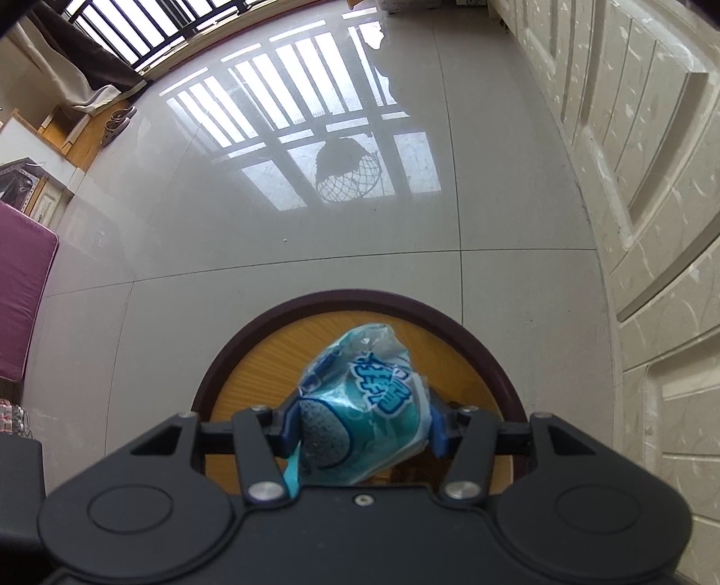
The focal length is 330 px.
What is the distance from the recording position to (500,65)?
627mm

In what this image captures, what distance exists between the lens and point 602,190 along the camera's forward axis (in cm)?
33.6

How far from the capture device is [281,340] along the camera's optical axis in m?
0.253

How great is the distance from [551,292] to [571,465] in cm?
44.4

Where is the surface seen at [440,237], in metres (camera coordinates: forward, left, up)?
(0.519, -0.115, 0.120)

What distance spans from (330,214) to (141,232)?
2.070ft

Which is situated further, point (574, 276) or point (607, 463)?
point (574, 276)

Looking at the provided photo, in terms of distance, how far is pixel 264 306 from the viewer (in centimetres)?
57.2

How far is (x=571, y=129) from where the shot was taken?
1.317ft

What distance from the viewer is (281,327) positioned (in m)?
0.244

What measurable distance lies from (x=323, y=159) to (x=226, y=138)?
401 millimetres

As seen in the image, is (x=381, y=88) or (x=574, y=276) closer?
(x=574, y=276)

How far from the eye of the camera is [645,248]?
0.246 meters

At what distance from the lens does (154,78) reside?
1.460 meters

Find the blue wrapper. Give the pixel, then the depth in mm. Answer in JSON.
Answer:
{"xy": [360, 405], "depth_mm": 114}

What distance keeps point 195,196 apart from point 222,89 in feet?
1.976

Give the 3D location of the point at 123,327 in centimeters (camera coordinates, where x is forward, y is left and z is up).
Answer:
(69.5, 63.2, -3.9)

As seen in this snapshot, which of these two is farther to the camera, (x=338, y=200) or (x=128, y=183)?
(x=128, y=183)
